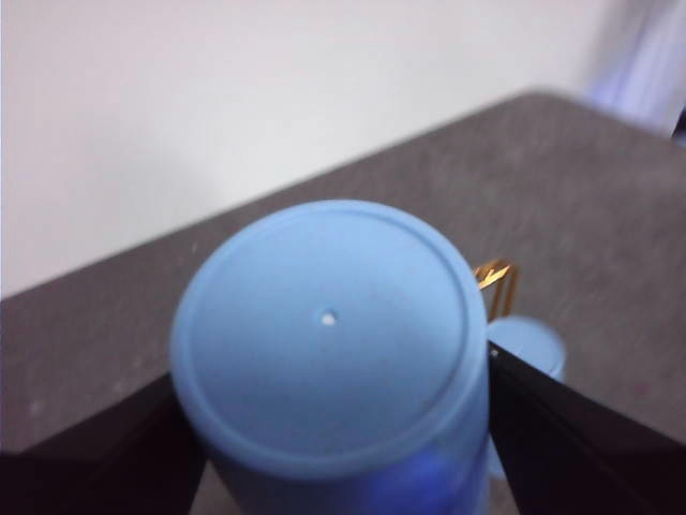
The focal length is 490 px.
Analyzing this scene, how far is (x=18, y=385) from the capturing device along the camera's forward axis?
21.03 inches

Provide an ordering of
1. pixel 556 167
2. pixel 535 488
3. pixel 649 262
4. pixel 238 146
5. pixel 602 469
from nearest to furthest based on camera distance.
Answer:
pixel 602 469
pixel 535 488
pixel 649 262
pixel 238 146
pixel 556 167

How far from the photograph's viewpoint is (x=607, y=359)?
0.506 meters

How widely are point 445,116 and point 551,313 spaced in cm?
45.1

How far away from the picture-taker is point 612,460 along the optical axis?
0.247ft

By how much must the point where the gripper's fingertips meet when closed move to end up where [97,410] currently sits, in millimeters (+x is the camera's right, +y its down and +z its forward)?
(-261, 130, 371)

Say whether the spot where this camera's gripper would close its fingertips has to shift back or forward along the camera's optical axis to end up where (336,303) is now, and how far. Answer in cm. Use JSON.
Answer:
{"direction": "back", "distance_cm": 3.9}

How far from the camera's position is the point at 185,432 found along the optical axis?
0.103 metres

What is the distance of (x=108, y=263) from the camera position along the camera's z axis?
0.675 metres

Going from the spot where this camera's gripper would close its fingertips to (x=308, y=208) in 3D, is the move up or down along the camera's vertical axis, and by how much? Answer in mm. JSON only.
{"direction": "up", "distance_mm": 38}

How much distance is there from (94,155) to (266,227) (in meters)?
0.576

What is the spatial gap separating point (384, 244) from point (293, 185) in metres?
0.697

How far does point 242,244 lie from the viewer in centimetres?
10.3

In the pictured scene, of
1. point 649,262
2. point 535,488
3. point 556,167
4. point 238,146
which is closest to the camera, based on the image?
point 535,488

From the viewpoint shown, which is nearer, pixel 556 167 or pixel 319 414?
pixel 319 414

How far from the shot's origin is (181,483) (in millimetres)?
103

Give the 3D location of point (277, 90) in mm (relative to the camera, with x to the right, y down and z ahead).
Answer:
(-101, -230, 670)

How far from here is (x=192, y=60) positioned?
0.588 m

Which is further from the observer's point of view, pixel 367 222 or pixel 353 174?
pixel 353 174

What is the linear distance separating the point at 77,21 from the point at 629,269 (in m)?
0.682

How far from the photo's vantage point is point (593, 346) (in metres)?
0.520

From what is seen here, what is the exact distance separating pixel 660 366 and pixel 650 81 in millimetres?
949

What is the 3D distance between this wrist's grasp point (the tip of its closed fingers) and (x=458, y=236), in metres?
0.556

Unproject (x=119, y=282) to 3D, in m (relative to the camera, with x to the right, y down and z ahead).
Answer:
(-0.305, 0.032, 0.646)

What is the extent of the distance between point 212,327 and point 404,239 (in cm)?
4.2

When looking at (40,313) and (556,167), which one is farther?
(556,167)

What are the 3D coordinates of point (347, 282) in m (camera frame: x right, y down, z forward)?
(-0.001, 0.005, 0.096)
